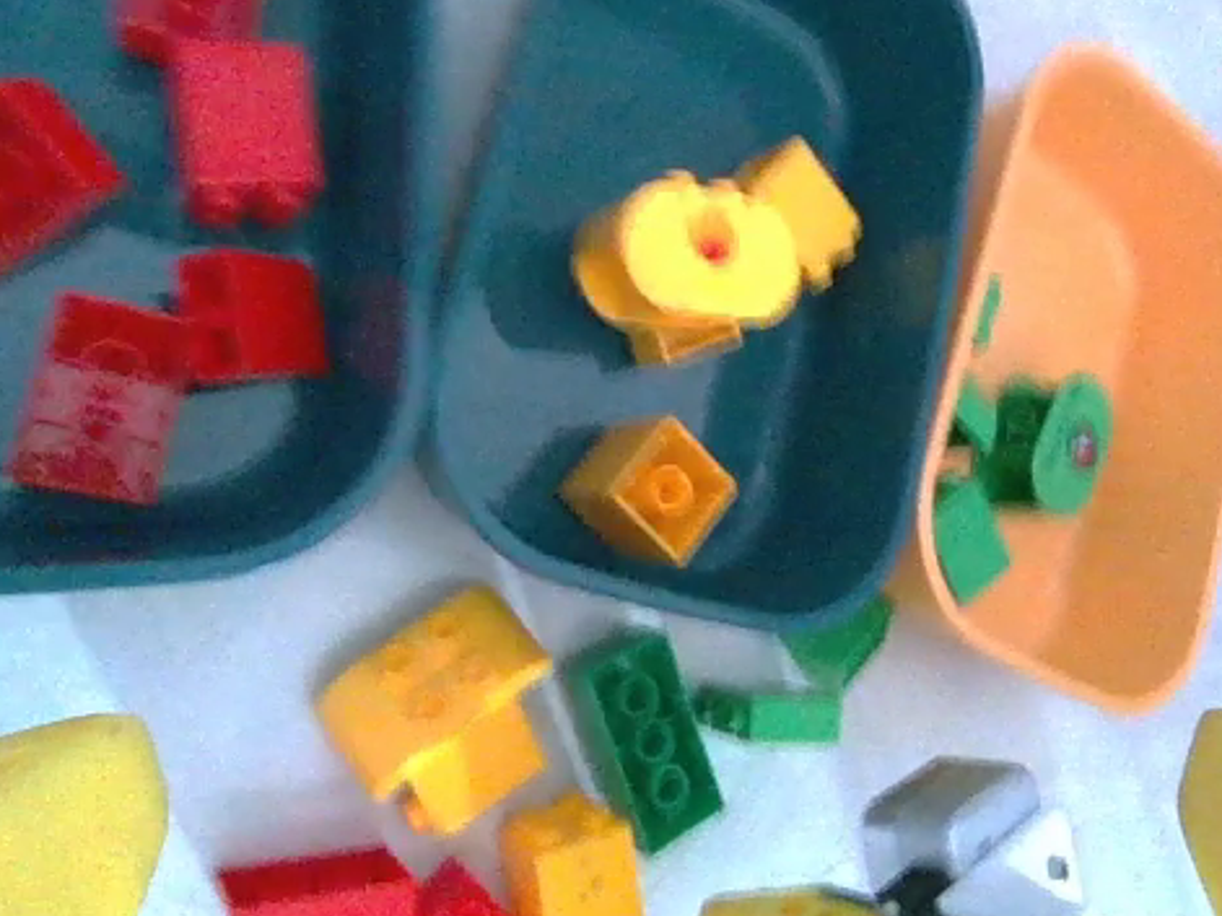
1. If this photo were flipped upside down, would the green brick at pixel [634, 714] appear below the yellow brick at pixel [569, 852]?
yes
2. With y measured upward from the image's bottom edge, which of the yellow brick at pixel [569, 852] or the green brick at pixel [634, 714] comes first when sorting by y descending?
the green brick
